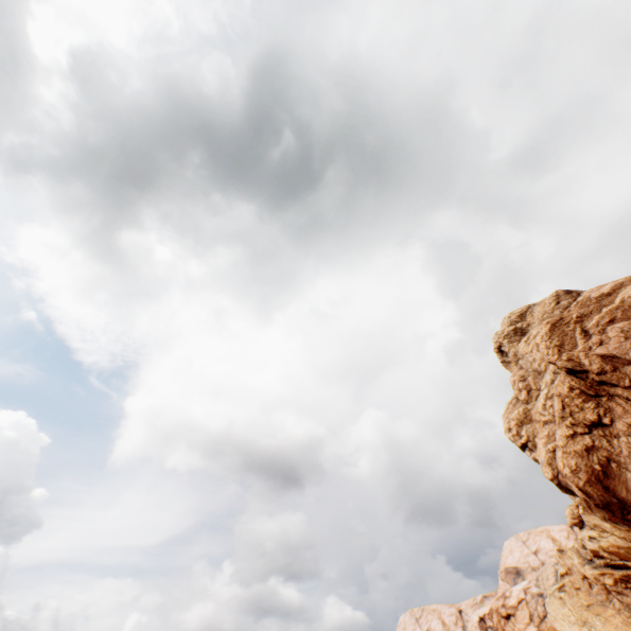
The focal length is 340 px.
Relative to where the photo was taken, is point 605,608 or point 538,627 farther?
point 538,627

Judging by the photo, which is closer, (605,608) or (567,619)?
(605,608)

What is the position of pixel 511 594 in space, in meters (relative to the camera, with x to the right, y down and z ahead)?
(43.42, 61.76, 74.11)

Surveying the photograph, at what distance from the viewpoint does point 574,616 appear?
2123 inches

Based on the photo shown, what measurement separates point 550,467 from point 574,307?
373 inches

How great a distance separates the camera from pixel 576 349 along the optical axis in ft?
61.7

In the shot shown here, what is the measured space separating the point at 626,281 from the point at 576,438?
8.98 m

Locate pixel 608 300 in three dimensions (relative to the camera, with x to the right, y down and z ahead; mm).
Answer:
(16041, -722, 18963)

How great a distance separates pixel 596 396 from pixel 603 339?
3003mm

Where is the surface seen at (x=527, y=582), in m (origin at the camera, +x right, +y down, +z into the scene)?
(47.47, 59.89, 75.14)

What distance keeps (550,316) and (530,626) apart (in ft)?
251

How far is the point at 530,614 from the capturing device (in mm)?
69380

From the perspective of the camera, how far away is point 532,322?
106 feet

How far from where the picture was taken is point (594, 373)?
17992 millimetres

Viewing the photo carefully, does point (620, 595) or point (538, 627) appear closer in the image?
point (620, 595)

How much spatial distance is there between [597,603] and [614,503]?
185 feet

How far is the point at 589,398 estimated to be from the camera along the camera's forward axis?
18.4m

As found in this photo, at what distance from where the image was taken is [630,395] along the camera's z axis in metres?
16.7

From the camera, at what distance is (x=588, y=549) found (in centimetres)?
4915

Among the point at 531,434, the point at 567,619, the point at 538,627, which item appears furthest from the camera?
the point at 538,627

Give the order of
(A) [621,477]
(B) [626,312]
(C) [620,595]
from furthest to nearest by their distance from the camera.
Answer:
(C) [620,595] → (B) [626,312] → (A) [621,477]

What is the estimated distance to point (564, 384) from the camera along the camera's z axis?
765 inches

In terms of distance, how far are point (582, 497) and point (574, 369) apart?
6.81 metres
